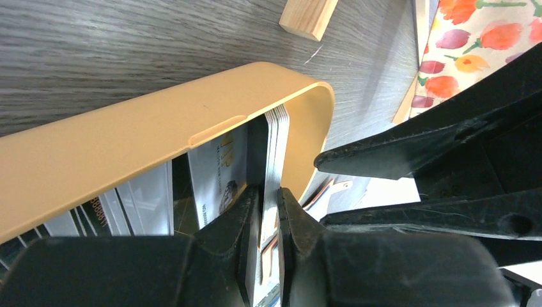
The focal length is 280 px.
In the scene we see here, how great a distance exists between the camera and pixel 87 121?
3.29 inches

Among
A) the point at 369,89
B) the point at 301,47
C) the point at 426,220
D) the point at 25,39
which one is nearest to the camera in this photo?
the point at 25,39

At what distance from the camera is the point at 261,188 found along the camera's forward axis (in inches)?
5.30

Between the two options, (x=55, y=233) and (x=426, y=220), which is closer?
(x=55, y=233)

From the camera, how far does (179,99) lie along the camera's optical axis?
3.93 inches

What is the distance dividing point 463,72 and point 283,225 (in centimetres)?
29.2

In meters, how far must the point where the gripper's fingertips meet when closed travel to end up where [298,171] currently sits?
0.050

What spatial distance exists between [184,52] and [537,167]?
0.545 ft

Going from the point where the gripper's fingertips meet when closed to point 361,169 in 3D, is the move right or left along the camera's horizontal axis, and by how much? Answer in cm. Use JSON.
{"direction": "right", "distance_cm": 5.8}

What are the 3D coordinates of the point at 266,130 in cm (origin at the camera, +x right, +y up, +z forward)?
(-0.2, 1.0, 11.7)

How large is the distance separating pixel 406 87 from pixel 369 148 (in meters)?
0.541

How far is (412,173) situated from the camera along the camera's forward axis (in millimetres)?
178

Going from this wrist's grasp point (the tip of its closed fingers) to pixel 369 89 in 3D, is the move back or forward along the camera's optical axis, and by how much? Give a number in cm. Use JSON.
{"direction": "forward", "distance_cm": 22.2}

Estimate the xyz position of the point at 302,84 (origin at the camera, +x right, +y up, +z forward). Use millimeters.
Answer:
(14, 32, 123)

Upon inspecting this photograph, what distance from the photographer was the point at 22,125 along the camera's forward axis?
83 millimetres

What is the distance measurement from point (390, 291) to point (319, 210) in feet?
1.309

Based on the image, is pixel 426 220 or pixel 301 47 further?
pixel 301 47

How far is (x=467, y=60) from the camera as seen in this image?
0.271 metres

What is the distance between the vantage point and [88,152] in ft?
0.234

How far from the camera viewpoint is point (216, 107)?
3.84 inches

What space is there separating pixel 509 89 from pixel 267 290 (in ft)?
1.368

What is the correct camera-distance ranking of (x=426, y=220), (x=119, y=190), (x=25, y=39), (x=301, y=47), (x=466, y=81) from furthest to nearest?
(x=466, y=81)
(x=301, y=47)
(x=426, y=220)
(x=119, y=190)
(x=25, y=39)

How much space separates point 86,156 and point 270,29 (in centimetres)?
11.9

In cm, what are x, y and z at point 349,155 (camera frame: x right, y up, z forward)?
(4.4, 0.0, 15.4)

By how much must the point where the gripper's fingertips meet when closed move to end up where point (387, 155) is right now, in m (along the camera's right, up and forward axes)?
(0.068, 0.018, 0.006)

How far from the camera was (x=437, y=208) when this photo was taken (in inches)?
4.77

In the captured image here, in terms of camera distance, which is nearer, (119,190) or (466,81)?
(119,190)
